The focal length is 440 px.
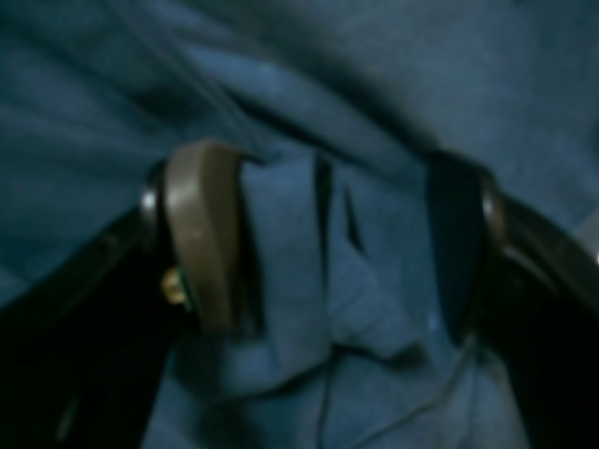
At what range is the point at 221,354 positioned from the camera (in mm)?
105

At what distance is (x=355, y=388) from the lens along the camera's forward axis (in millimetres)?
107

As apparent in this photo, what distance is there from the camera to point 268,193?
0.096m

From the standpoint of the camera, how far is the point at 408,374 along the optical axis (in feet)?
0.340

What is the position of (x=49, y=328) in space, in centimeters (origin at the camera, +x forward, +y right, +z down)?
(6.4, -3.4, 1.4)

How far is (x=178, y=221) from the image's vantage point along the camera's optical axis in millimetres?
83

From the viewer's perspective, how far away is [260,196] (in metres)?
0.096

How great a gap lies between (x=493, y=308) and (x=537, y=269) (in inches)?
0.61

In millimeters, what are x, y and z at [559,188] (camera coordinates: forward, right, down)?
(107, 68, -9)

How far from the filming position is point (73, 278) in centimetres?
7.4

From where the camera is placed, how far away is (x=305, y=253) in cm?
9.7

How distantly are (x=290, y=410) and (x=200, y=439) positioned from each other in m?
0.024

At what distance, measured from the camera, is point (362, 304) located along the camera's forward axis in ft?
0.323

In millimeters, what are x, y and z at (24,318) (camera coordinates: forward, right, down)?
(66, -39, 13)
